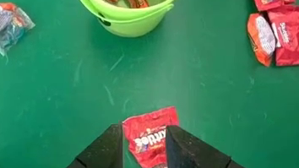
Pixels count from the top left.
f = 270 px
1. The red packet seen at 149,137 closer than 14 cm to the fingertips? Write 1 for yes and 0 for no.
0
